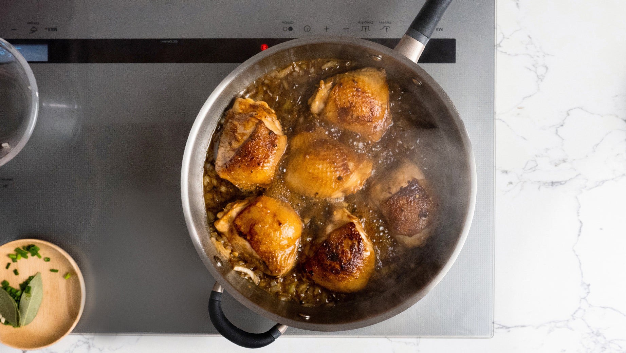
Input: For my lab report, what is the width of the bay leaf @ (31, 301), in mm?
Output: 25
Input: what length is the bay leaf @ (31, 301)
I need it in mm.
Output: 63
Input: For a two-finger grasp, how wide is the pan rim @ (193, 216), in mm?
Output: 290
Input: From where this photo was taken, how far away is the black helper handle grip @ (235, 330), in mm?
Output: 422
